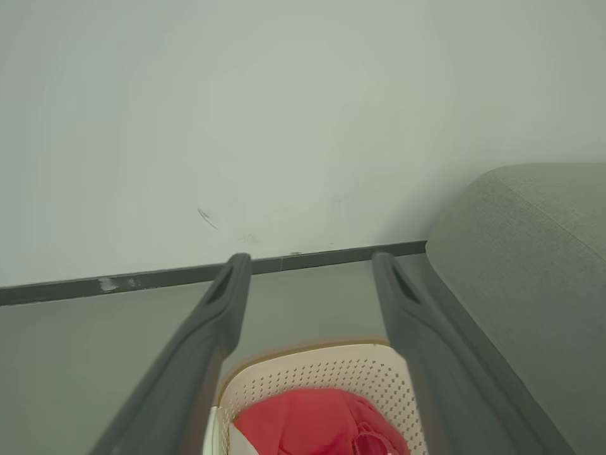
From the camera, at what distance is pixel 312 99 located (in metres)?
0.491

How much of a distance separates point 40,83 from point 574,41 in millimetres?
868

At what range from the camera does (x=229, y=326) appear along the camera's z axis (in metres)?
0.085

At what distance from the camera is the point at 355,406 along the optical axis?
0.472 meters

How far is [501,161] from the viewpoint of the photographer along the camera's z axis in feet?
2.268

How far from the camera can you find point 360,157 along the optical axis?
1.936ft

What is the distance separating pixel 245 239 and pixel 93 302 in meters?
0.323

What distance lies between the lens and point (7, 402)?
0.474 m

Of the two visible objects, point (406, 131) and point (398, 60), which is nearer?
point (398, 60)

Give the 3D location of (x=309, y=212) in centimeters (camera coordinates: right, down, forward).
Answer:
(1.4, -3.3, 65.4)

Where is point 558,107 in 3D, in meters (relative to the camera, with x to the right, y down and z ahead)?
(0.554, -0.260, 0.621)

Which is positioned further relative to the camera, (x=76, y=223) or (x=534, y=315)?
(x=76, y=223)

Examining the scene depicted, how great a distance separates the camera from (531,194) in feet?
1.539

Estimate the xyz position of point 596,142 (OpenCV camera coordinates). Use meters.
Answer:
(0.759, -0.220, 0.732)

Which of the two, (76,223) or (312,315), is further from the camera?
(312,315)

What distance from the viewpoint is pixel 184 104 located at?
1.479 feet

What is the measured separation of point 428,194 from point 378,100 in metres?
0.290

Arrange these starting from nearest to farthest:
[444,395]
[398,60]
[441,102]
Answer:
[444,395] → [398,60] → [441,102]

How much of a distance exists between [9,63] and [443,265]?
0.747m

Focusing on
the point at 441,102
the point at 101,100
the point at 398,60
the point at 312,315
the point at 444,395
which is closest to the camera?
the point at 444,395

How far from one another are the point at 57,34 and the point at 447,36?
544 millimetres

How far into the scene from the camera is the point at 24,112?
407mm

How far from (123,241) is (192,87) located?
32.0 cm
